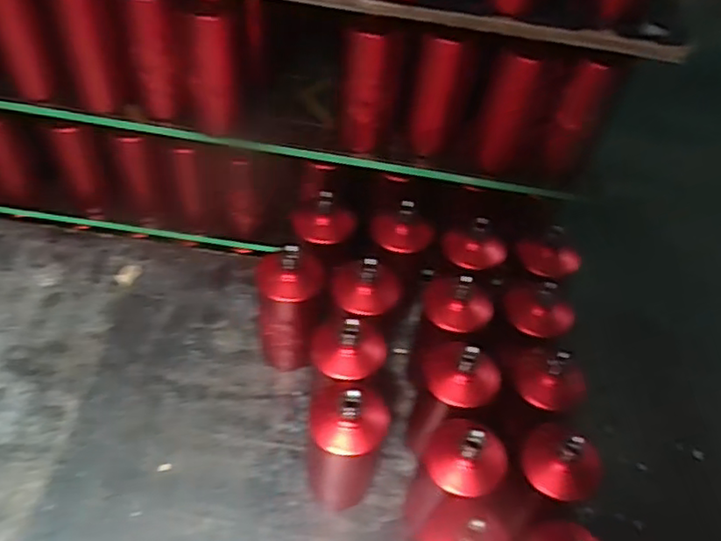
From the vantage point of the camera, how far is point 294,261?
2.467 ft

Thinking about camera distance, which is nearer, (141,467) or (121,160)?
(141,467)

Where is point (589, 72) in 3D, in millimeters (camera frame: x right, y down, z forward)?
(261, -226, 712)

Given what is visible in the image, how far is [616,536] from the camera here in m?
1.420

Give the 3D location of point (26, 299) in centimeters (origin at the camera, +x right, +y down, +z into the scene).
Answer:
(-48.2, 4.2, 90.2)

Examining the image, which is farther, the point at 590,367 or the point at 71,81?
the point at 590,367

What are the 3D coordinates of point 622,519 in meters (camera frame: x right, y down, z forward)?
(0.583, 0.553, 1.396)

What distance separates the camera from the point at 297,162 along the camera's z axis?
90.4 cm

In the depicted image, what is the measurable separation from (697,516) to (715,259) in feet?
1.924

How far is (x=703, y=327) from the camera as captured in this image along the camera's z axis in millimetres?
1574

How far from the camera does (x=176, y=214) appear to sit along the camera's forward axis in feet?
3.341

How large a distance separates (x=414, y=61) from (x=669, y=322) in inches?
48.45

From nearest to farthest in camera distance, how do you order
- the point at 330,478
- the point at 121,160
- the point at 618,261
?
the point at 330,478
the point at 121,160
the point at 618,261

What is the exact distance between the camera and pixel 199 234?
1.046m

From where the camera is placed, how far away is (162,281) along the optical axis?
959 mm

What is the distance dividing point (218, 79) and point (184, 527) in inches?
21.44

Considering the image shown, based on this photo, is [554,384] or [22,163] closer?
[554,384]

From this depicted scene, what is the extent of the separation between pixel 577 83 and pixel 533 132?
8.4 cm

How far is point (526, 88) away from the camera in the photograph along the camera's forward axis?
0.746 metres

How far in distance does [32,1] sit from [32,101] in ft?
0.500

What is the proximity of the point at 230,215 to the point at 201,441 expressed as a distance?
1.196ft

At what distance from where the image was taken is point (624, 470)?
144.4cm

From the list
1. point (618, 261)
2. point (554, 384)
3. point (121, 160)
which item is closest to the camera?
point (554, 384)
